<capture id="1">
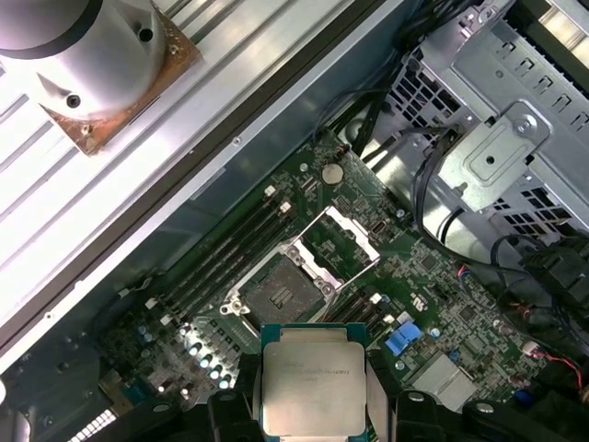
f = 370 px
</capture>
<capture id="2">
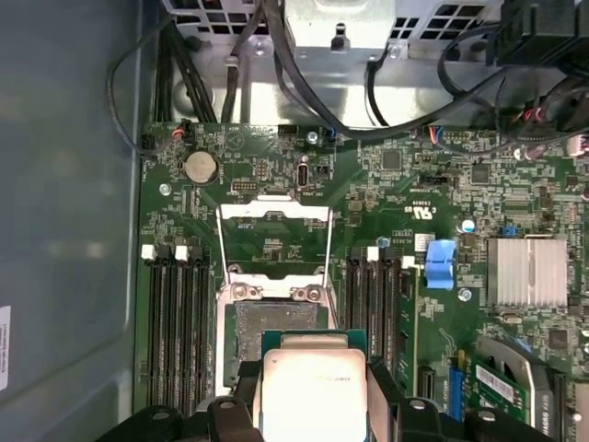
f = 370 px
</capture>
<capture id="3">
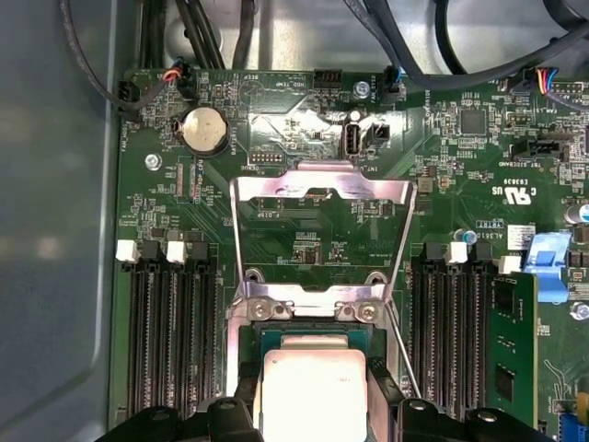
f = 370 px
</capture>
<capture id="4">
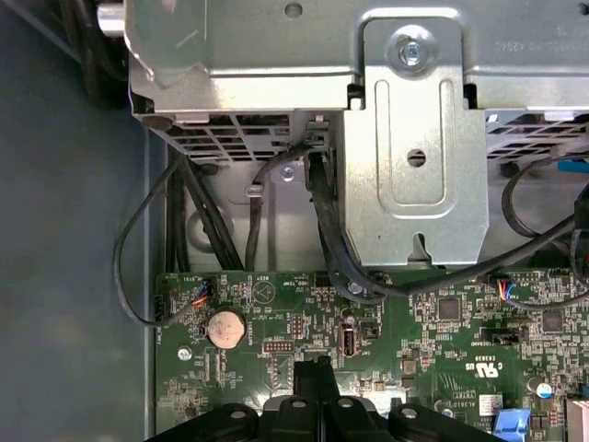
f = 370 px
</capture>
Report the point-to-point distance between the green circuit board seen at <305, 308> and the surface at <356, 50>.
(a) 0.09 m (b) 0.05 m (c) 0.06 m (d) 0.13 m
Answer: d
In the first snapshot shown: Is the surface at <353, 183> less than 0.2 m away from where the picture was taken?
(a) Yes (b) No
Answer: b
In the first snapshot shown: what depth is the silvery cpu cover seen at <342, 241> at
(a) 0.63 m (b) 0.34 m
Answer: b
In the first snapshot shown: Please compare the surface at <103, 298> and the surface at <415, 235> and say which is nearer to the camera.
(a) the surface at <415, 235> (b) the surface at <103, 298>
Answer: b
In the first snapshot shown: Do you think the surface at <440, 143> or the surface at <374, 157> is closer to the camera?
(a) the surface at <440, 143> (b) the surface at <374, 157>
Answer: a
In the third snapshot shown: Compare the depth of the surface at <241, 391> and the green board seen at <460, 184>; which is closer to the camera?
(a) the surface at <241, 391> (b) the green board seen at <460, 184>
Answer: a
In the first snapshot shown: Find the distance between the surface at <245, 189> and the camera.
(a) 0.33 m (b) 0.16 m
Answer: a
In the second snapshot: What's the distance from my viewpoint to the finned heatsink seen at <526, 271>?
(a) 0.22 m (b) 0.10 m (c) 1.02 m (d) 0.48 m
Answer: a
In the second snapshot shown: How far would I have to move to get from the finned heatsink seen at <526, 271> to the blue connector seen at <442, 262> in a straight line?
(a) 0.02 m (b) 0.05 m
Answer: b
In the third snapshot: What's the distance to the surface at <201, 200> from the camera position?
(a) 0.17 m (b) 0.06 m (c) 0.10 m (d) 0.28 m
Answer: a
